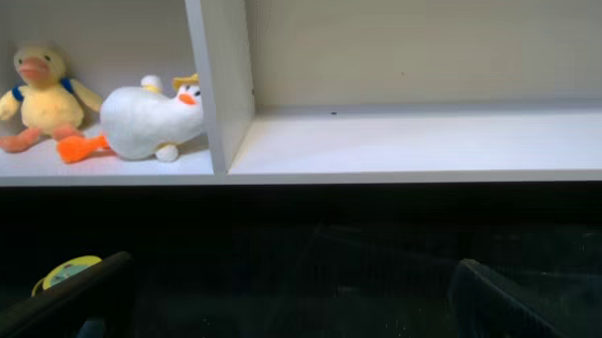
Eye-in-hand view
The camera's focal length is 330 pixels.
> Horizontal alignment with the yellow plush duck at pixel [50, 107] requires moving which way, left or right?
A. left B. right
A.
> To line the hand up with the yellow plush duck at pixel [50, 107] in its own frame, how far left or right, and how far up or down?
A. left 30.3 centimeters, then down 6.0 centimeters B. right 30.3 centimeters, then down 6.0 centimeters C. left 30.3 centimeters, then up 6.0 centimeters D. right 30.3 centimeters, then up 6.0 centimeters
A.
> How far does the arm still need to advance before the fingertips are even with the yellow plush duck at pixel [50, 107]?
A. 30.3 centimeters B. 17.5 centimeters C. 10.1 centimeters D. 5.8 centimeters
A.
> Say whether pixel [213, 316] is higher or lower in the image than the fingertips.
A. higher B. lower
B.
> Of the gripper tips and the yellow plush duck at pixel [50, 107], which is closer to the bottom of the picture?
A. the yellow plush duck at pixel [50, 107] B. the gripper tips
B.
